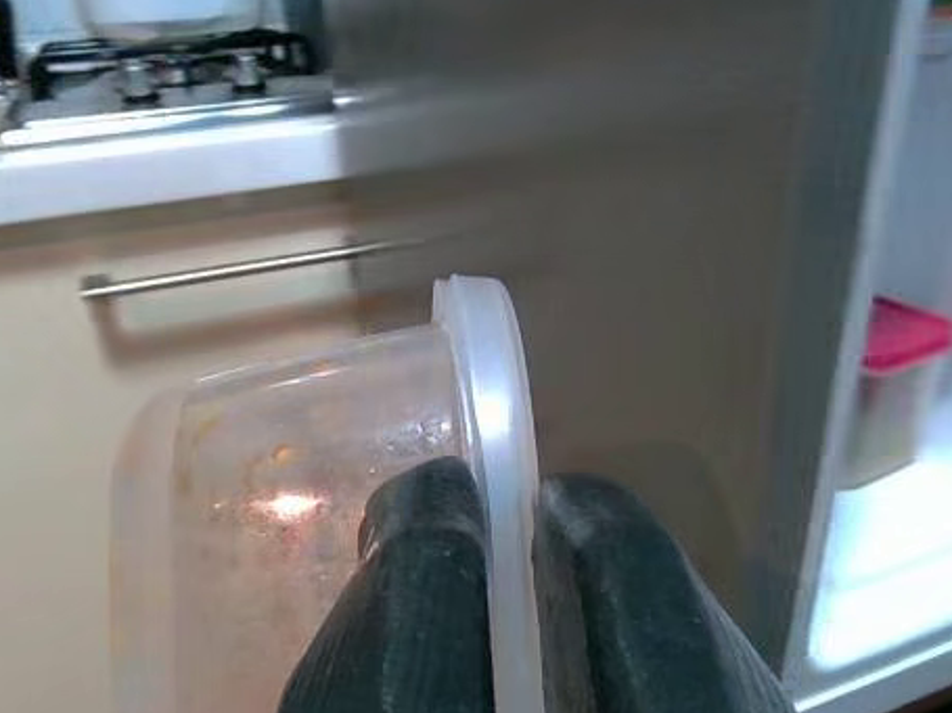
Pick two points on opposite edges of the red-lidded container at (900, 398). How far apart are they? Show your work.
Physical size ≈ 7.7 cm
Opposite edges: (887, 474), (916, 307)
Size in the image = sqrt((916 - 887)^2 + (474 - 307)^2) = 169 px
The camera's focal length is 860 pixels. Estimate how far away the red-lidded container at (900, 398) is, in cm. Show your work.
Distance from the camera = focal length * physical size / size in the image = 860 * 7.7 / 169 = 39.2 cm
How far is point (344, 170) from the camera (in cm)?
58.1
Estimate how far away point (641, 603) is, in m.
0.07
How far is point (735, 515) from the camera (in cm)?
25.5
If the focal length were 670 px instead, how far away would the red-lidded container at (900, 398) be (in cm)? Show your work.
Distance from the camera = focal length * physical size / size in the image = 670 * 7.7 / 169 = 30.5 cm
